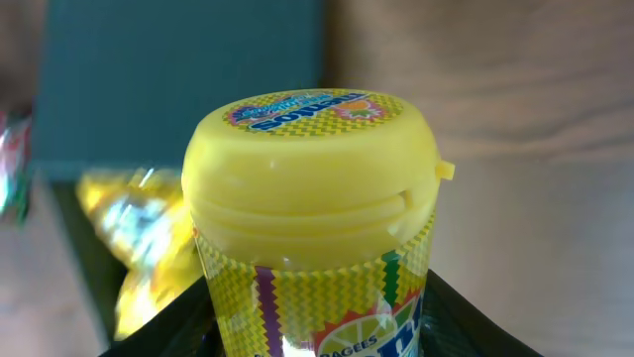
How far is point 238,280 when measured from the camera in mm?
61

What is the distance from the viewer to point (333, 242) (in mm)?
58

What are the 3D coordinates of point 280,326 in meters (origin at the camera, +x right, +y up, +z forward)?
(-0.006, -0.029, 0.062)

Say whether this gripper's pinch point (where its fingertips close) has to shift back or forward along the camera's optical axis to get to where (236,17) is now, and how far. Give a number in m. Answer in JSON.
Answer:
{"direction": "forward", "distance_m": 0.102}

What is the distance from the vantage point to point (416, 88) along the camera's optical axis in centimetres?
22.8

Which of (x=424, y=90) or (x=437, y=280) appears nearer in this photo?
(x=437, y=280)

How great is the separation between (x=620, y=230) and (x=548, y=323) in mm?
99

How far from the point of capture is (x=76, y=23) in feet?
0.734

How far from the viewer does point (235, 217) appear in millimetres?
59

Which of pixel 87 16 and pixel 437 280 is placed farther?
pixel 87 16

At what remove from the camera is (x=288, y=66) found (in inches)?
7.35

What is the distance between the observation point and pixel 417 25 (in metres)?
0.214

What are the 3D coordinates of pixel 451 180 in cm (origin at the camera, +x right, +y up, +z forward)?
(10.6, -0.3, 24.7)

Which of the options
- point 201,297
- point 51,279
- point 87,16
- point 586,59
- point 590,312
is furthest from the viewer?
point 51,279

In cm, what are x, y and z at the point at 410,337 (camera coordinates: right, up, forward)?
(2.2, -3.7, 7.3)

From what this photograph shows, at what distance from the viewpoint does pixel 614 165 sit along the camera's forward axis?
8.66 inches

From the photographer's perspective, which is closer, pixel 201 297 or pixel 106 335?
pixel 201 297

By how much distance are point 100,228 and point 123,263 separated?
0.062 meters

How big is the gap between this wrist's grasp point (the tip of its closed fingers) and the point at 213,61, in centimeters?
16.0

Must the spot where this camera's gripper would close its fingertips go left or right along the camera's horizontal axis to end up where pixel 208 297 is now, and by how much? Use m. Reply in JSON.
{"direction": "left", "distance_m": 0.025}

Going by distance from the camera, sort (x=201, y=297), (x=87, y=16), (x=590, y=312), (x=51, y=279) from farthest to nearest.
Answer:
(x=51, y=279)
(x=590, y=312)
(x=87, y=16)
(x=201, y=297)

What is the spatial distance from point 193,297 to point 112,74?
200 mm

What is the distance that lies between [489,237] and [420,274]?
8.62 inches

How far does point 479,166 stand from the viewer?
9.40 inches

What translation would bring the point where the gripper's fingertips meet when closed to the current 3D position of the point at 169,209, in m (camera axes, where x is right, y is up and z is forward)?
(-0.103, 0.011, 0.135)

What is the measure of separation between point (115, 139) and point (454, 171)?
23.7cm

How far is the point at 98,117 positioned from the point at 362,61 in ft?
0.603
